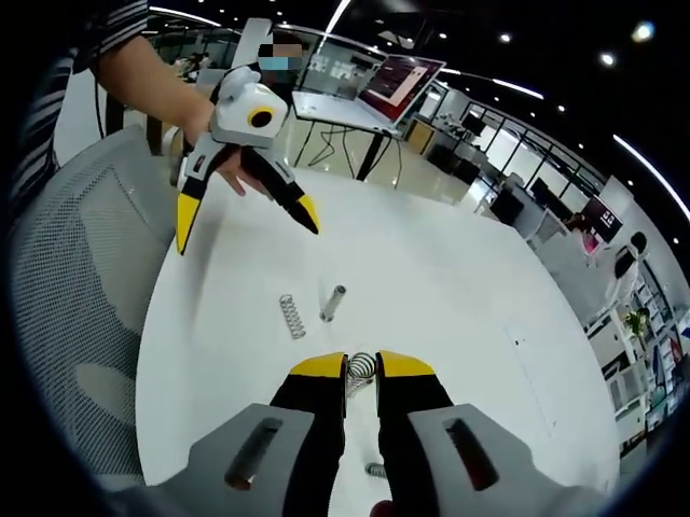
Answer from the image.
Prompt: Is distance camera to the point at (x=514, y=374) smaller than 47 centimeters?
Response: yep

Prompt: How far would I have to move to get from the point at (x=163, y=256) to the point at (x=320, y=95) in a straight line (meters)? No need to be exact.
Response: roughly 0.72 meters

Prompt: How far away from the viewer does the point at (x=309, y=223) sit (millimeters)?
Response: roughly 263 millimeters

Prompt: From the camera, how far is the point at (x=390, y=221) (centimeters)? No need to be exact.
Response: roughly 49 centimeters

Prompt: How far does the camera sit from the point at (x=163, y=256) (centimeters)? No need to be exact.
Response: roughly 24 centimeters

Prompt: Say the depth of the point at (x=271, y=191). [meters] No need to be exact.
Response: roughly 0.25 meters

